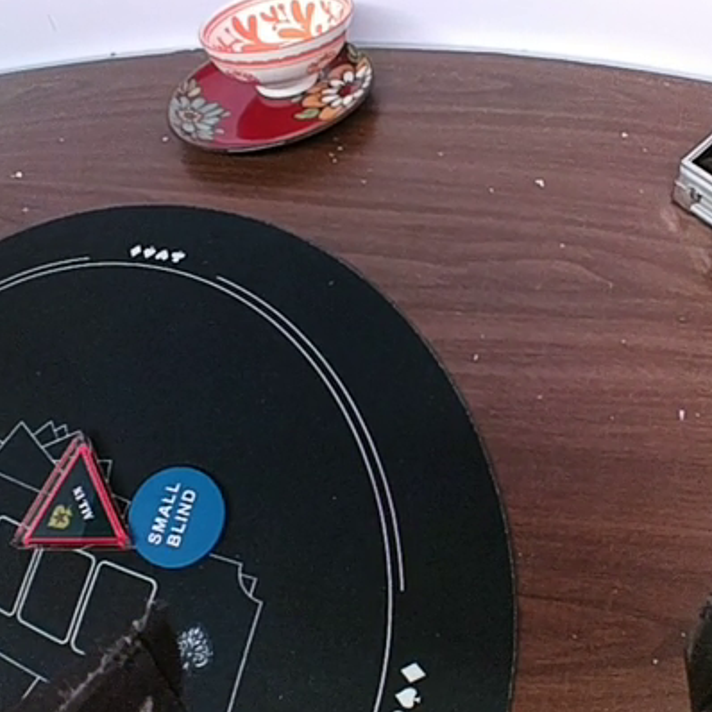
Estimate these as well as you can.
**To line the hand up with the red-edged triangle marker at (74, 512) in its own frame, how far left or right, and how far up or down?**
left: 17 centimetres and down: 10 centimetres

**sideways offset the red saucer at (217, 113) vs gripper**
left: 16 centimetres

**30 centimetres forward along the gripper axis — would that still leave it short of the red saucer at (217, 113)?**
yes

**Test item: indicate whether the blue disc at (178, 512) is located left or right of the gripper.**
left

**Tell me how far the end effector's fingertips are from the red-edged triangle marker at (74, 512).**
about 24 centimetres

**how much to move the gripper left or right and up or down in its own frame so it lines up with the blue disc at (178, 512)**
left: 12 centimetres and down: 9 centimetres

